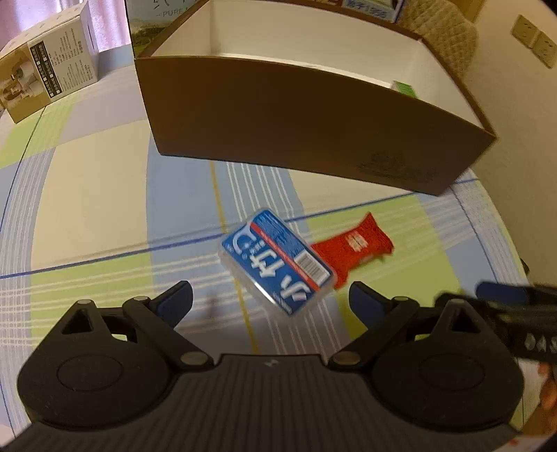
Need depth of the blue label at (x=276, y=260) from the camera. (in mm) 188
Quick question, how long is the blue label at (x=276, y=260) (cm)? 7.5
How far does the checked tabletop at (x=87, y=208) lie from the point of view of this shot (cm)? 21.8
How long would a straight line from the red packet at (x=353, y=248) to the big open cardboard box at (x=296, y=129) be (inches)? 4.5
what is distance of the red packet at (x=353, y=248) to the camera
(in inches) 8.2
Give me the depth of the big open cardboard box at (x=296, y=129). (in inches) 8.4
